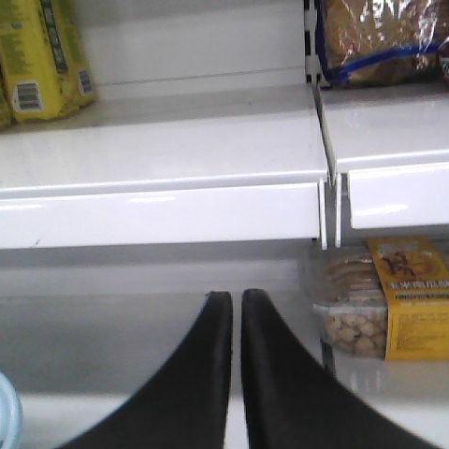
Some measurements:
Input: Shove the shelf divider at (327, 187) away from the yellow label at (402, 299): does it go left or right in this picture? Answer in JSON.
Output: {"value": "left"}
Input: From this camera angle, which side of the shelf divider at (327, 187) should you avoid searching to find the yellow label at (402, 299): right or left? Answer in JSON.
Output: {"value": "left"}
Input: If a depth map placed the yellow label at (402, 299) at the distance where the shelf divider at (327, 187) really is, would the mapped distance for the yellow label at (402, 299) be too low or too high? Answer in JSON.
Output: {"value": "too low"}
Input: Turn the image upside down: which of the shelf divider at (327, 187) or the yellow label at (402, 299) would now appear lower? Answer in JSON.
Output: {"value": "the shelf divider"}
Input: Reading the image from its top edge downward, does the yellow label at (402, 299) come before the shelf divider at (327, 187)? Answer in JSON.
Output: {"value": "no"}
